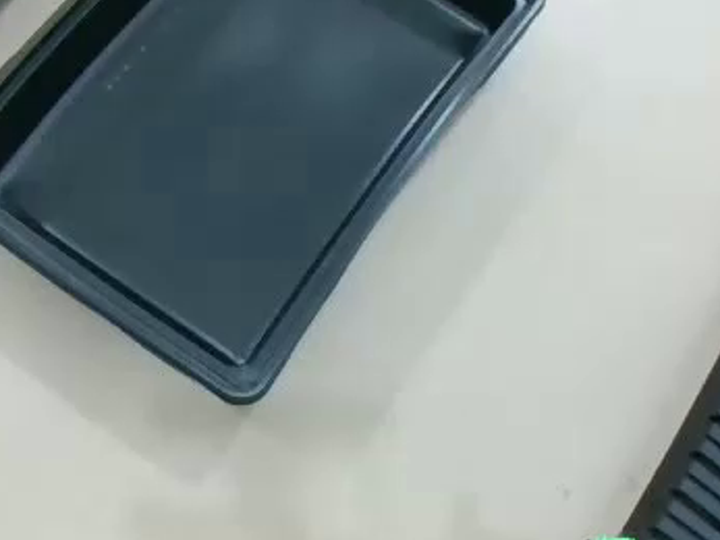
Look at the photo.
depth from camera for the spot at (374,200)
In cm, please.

About 23.8 cm from the camera.

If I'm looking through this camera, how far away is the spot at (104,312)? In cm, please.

Looks like 21.7 cm.

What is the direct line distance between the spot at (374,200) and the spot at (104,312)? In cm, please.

It comes to 9.0 cm.

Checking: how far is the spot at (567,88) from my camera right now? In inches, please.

11.5 in or so.

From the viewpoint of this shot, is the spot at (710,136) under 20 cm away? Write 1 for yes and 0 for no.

0

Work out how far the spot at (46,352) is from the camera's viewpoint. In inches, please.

Close to 9.4 in.

